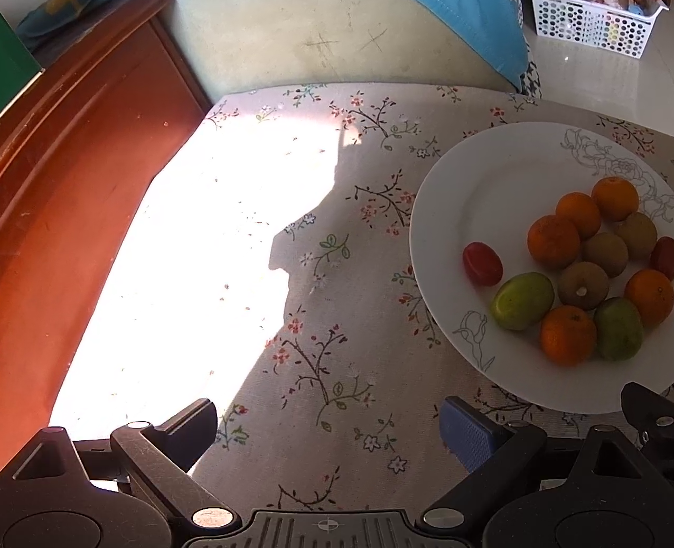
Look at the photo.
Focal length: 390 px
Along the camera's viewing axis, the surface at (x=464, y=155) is 25.3 cm out.
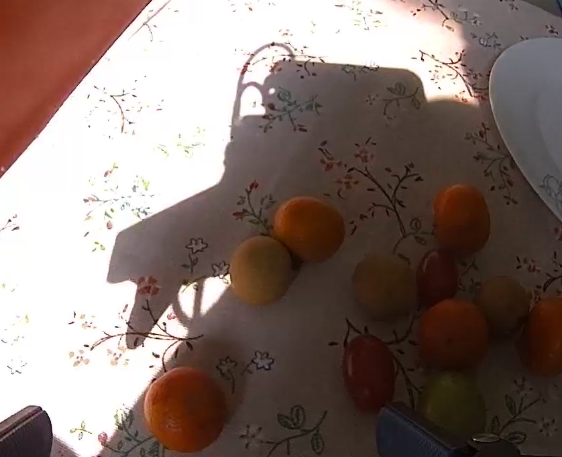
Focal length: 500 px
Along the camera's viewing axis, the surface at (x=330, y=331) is 21.2 cm out.
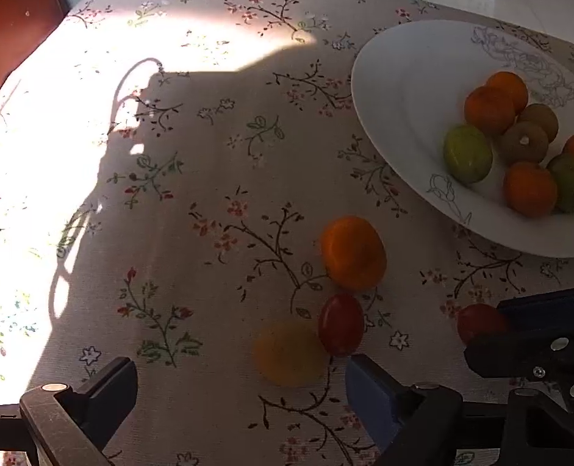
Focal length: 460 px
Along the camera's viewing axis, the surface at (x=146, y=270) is 21.0 cm out.
